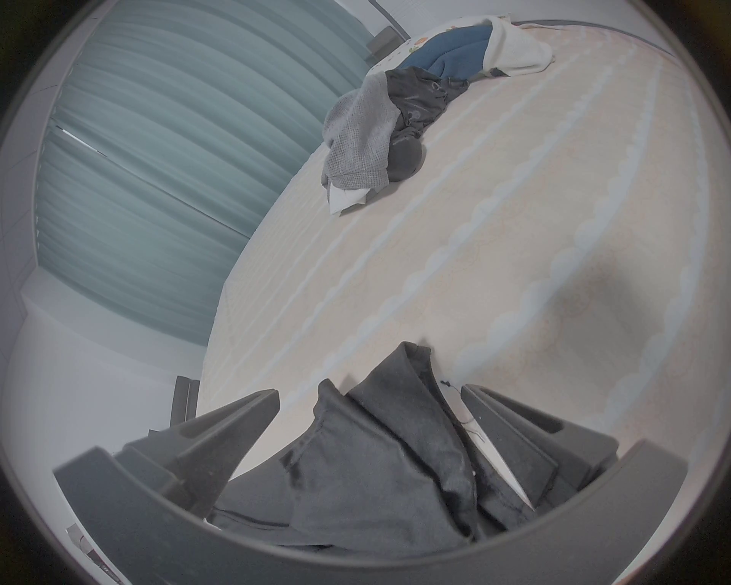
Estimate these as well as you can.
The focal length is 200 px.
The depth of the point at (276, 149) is 105 cm.
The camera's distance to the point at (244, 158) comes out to 102 cm.
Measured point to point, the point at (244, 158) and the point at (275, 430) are 150 cm apart.
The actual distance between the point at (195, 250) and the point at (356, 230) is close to 173 cm.
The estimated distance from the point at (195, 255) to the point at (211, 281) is 29 cm.
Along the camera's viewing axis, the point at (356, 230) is 26 cm out.
